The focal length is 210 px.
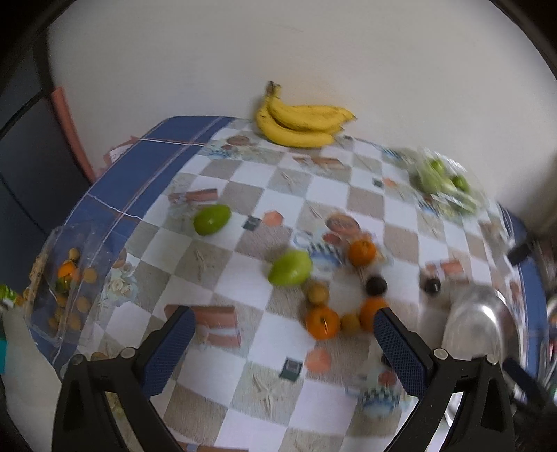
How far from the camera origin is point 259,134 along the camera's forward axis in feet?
1.459

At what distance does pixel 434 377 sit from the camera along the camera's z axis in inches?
1.92

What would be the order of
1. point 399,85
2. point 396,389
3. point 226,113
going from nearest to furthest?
point 396,389, point 399,85, point 226,113

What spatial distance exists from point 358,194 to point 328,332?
24.2 centimetres

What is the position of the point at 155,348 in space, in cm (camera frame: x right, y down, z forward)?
(-5.0, 4.1, 6.6)

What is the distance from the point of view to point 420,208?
339 millimetres

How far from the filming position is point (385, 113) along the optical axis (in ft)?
1.260

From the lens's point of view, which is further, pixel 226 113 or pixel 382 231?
pixel 226 113

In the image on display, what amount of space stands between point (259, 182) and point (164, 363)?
324mm

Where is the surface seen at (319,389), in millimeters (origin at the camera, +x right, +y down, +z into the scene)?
(41, 157, 192)

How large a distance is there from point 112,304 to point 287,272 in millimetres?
256

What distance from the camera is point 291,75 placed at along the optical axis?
0.380 meters

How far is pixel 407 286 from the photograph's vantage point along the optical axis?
26.1cm

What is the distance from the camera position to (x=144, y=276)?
0.255 metres

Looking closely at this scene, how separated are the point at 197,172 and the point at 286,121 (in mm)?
204

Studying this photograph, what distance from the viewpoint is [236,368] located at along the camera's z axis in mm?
203

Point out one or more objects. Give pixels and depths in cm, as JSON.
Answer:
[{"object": "dark fruit", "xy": [376, 286], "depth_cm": 23.9}]

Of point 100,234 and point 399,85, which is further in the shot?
point 399,85
